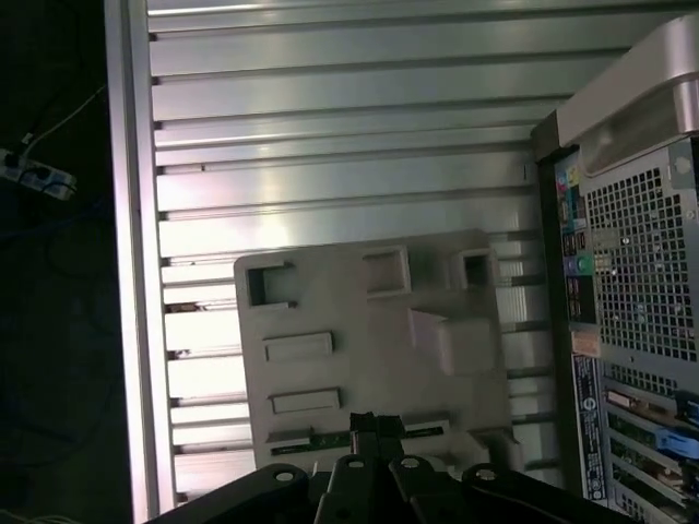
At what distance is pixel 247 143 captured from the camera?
0.375 meters

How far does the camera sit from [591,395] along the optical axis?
353 millimetres

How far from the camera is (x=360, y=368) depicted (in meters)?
0.360

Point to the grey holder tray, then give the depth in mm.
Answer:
(362, 306), 362 mm

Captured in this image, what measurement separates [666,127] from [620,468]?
0.253 m

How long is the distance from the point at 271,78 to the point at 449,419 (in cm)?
33.1

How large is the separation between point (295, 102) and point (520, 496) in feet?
1.149

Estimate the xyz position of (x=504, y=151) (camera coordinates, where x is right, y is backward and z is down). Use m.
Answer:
(0.137, -0.378, -0.103)

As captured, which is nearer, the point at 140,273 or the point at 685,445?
the point at 685,445

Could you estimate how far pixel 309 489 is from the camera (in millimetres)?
111

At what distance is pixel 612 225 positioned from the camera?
29.2cm

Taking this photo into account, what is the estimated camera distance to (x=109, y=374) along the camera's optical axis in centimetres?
115.4

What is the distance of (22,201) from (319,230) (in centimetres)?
118.6

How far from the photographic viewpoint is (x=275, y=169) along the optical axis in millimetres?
375

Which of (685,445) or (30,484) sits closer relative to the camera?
(685,445)

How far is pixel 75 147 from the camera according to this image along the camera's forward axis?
1184 millimetres

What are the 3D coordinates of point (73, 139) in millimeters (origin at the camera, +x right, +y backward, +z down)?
(-759, -1186, -358)

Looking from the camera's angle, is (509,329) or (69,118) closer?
(509,329)
